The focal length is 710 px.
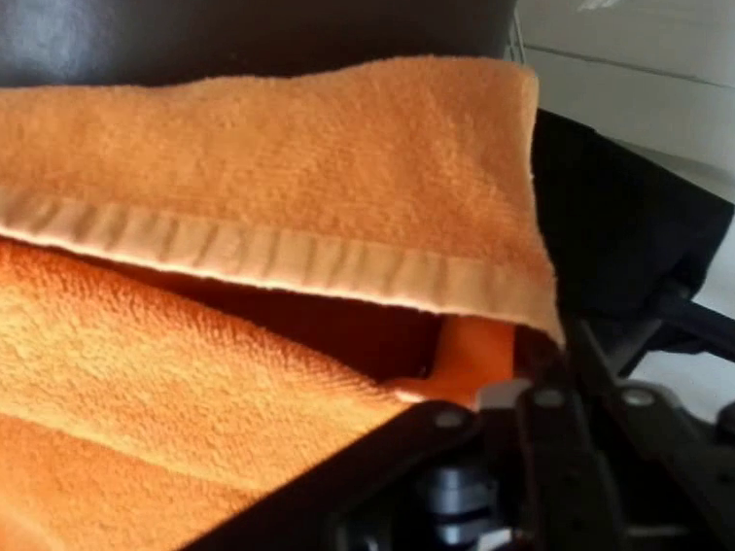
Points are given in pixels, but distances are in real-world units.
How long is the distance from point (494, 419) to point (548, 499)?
35 millimetres

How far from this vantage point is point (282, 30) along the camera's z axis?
0.256 metres

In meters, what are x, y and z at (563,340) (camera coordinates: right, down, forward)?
(0.042, 0.014, 0.150)

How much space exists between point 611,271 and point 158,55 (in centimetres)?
56.4

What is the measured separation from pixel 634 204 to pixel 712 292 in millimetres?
134

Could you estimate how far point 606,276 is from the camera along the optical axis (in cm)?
71.1

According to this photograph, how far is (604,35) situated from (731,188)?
16.72 inches

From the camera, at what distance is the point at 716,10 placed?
1.089 meters

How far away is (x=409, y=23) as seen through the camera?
0.908 ft

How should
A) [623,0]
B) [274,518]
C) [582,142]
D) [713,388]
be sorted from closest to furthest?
[274,518] → [713,388] → [582,142] → [623,0]

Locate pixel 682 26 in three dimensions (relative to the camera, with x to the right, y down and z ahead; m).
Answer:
(0.492, -0.388, 1.088)

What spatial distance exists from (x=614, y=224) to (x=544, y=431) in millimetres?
657

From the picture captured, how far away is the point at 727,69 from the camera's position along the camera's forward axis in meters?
0.983

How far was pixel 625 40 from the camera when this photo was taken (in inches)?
43.94

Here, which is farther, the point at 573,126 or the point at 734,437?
the point at 573,126

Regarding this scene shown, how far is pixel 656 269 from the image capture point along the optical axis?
2.300ft

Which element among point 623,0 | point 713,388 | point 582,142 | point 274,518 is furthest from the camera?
point 623,0

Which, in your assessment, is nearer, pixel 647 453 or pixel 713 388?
pixel 647 453

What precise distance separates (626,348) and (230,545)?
67.8 cm

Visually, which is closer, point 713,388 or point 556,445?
point 556,445

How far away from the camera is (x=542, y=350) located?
146 millimetres

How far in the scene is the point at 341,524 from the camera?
0.309ft

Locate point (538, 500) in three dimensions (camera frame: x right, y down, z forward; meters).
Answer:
(0.022, 0.029, 0.090)
